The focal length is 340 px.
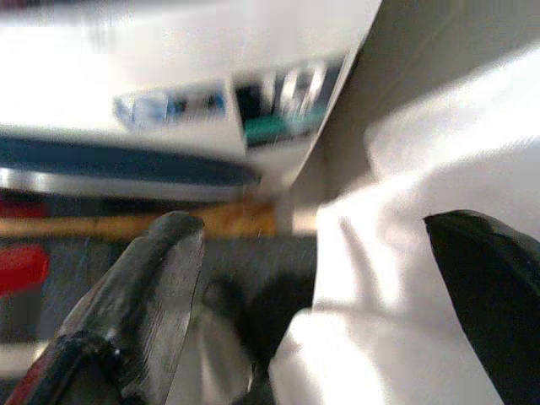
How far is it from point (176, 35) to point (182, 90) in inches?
1.48

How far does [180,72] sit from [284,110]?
2.80 inches

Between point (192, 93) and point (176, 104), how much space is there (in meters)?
0.012

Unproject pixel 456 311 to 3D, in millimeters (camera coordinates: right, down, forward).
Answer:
(50, 30, 91)

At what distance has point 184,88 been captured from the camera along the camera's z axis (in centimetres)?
15.8

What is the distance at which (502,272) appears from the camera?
0.233 feet

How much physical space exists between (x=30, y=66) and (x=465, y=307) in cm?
16.5

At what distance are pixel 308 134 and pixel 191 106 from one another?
0.092m

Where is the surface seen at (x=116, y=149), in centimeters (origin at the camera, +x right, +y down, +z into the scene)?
(-9.3, -2.9, 20.5)

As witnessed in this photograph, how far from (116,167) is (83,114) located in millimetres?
43

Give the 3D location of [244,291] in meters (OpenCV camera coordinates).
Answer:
(-0.049, 0.174, 0.638)

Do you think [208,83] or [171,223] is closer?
[171,223]

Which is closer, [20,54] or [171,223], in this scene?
[171,223]

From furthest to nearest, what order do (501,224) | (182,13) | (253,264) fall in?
(253,264) > (182,13) > (501,224)

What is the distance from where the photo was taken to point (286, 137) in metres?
0.236

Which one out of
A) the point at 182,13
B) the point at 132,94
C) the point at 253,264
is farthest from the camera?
the point at 253,264

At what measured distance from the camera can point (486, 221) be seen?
0.084 meters

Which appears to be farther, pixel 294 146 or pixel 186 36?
pixel 294 146

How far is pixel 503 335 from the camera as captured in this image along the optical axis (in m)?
0.074

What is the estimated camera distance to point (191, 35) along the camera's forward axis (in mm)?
125

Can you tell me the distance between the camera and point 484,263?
0.251 feet

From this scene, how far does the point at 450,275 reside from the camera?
93 millimetres

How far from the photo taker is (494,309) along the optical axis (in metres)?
0.074
